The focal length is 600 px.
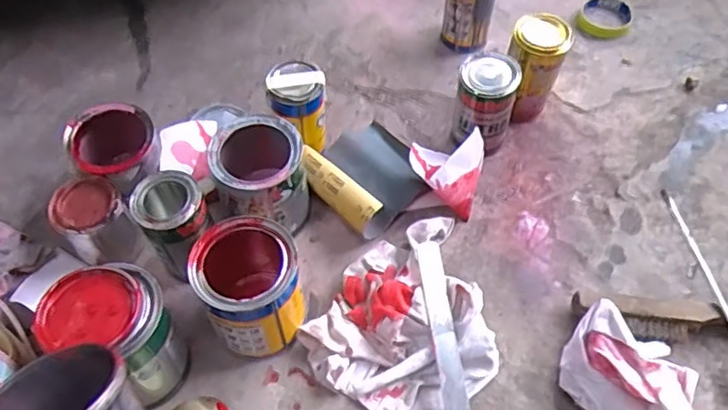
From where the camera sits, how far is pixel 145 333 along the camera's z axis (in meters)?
0.539

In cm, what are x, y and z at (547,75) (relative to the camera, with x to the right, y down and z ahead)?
(23.4, -16.5, 76.4)

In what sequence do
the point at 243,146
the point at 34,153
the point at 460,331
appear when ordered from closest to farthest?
the point at 460,331, the point at 243,146, the point at 34,153

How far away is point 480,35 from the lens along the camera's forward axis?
34.70 inches

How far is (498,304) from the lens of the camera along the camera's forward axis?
0.693 meters

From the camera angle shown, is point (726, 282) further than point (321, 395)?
Yes

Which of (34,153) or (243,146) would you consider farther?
(34,153)

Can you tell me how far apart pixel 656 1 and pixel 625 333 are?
626mm

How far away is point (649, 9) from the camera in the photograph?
0.957 m

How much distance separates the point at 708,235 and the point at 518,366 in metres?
0.302

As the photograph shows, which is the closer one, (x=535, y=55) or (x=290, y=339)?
(x=290, y=339)

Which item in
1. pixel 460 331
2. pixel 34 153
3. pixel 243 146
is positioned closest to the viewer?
pixel 460 331

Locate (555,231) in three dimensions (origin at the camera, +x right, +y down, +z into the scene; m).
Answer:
(0.240, 0.033, 0.750)

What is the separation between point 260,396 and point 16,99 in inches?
21.50

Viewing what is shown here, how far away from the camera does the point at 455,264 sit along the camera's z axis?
0.721 m

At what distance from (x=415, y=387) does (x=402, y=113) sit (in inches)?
15.72

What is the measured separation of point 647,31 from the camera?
36.50 inches

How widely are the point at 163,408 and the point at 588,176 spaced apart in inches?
23.14

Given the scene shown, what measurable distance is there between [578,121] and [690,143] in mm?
148

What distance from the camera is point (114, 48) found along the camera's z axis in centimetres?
89.6

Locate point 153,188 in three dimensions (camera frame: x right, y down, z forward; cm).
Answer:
(-22.7, -1.7, 64.5)

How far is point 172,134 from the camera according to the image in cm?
73.3

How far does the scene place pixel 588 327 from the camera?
618mm
